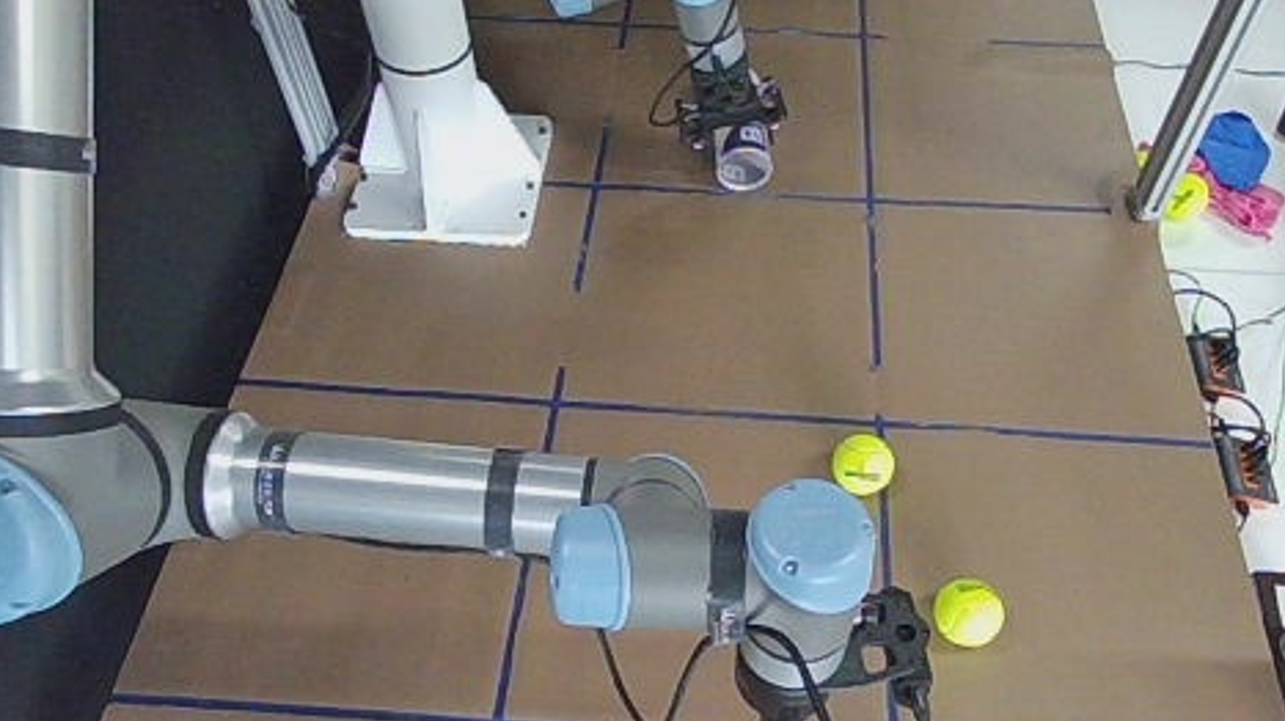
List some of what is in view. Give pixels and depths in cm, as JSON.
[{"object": "orange black power strip", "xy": [1214, 356], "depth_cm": 138.2}, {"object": "blue cloth ball", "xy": [1234, 147], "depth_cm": 167.0}, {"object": "pink toy", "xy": [1256, 210], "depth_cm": 157.5}, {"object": "aluminium frame post", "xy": [1239, 20], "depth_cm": 117.7}]
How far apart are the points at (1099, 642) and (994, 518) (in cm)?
17.4
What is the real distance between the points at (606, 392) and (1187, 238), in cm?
95.7
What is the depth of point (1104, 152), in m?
1.525
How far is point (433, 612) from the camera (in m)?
1.091
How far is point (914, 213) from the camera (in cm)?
145.1
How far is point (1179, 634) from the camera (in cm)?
108.3
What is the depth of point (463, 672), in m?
1.056
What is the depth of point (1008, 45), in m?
1.685
